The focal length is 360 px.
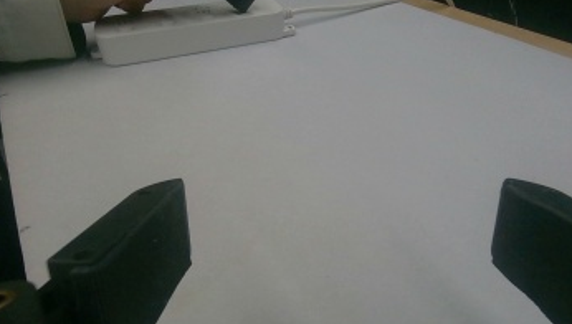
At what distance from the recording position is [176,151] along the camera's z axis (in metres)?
0.270

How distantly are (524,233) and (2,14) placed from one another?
0.441 meters

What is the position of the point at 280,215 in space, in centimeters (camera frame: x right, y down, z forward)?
(-0.3, 3.3, 21.9)

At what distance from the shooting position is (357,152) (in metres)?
0.263

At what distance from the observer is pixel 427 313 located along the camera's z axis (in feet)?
0.553

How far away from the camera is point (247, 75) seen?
359mm

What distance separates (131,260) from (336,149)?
213mm

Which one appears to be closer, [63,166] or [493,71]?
[63,166]

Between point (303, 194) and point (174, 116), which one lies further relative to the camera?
point (174, 116)

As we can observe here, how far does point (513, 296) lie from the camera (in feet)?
0.568

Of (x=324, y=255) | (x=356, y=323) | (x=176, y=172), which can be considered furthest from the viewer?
(x=176, y=172)

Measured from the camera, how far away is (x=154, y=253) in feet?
0.241

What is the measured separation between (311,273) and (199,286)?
0.058 m

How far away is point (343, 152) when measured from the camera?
263 mm

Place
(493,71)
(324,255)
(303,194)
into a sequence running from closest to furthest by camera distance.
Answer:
(324,255) < (303,194) < (493,71)

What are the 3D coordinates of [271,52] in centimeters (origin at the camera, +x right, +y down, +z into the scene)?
(-1.5, -12.1, 40.1)

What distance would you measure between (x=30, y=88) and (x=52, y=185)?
15.9 cm

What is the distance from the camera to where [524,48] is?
15.81 inches

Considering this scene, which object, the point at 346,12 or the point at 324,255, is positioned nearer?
the point at 324,255

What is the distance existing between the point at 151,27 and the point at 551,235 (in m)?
0.397

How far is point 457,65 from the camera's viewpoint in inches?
14.54

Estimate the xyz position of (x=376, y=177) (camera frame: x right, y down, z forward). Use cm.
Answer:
(6.2, 1.1, 24.3)

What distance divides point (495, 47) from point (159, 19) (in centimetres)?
37.8
